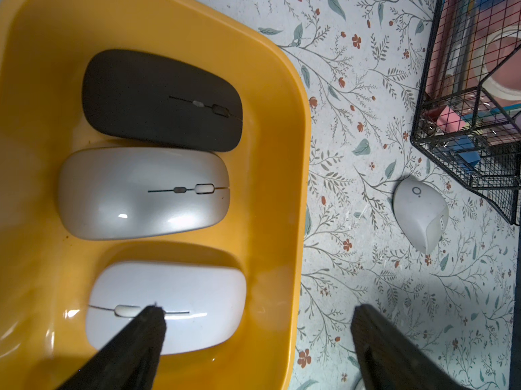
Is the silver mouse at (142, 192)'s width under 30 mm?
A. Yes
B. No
B. No
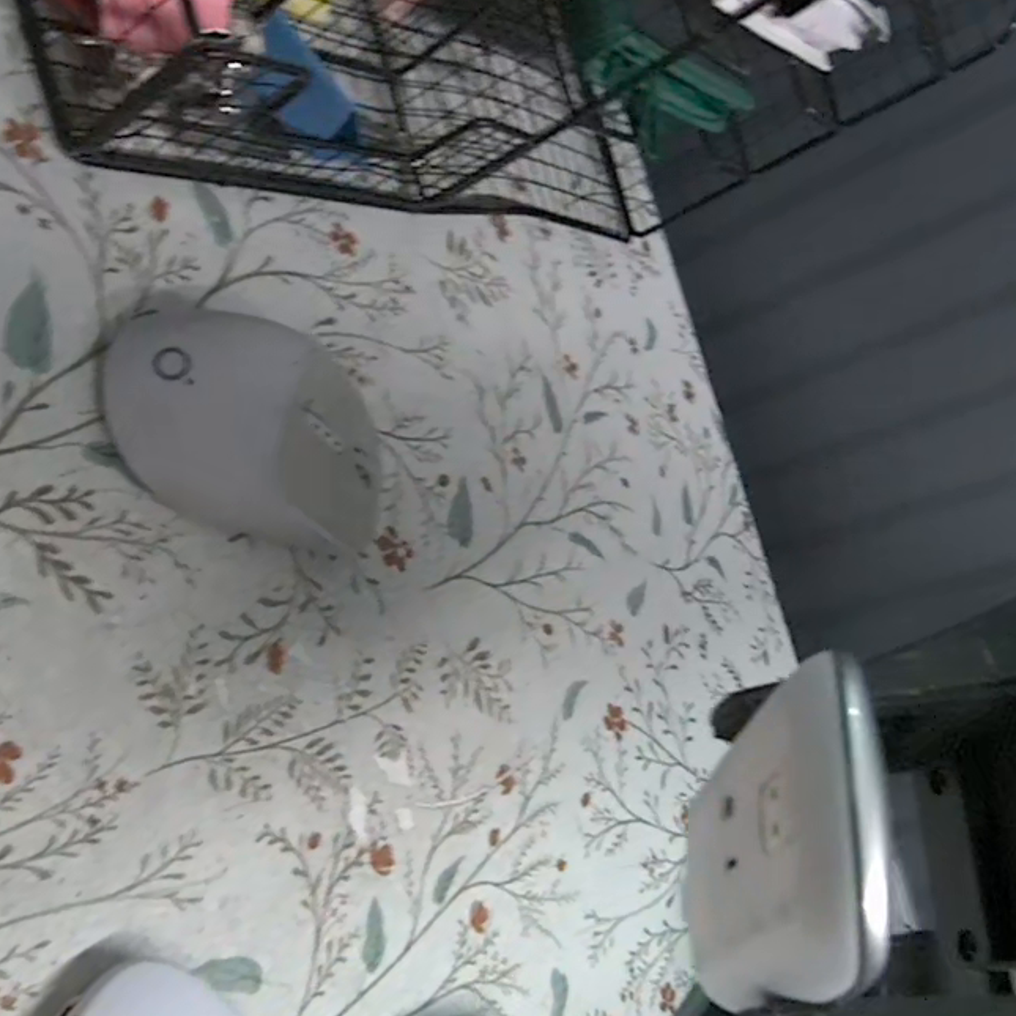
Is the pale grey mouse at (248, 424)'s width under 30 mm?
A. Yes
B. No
B. No
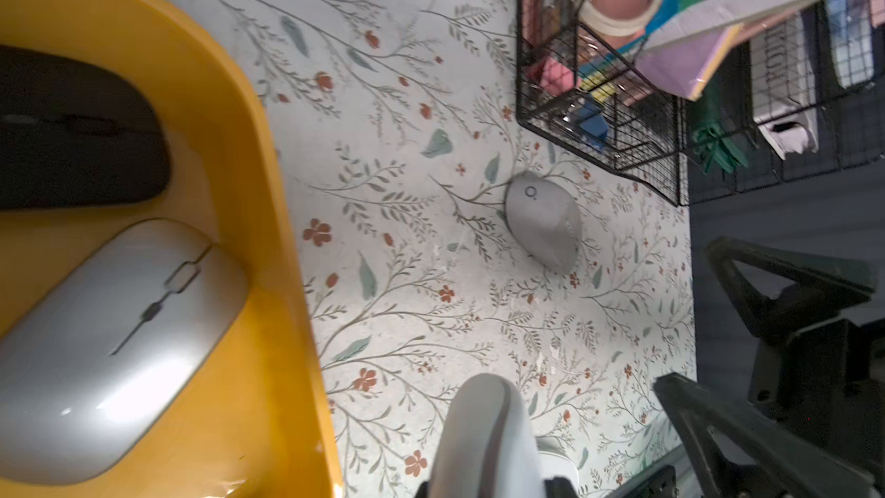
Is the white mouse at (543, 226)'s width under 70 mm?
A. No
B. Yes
A. No
